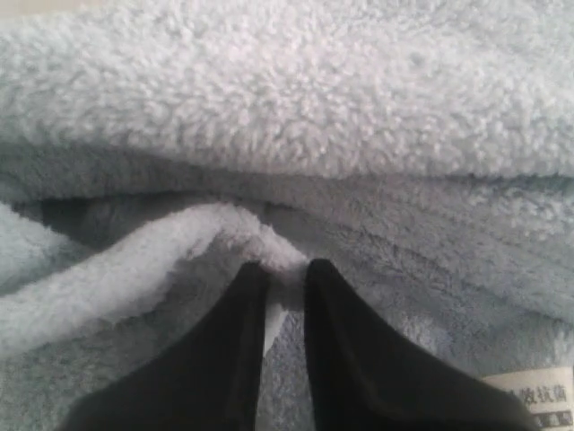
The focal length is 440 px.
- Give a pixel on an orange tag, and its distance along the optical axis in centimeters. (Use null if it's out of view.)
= null
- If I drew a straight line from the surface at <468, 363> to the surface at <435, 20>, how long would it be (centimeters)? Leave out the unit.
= 9.4
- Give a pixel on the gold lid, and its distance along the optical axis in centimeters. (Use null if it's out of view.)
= null
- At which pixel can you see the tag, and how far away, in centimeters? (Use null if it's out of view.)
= <535, 397>, 11.5 centimetres
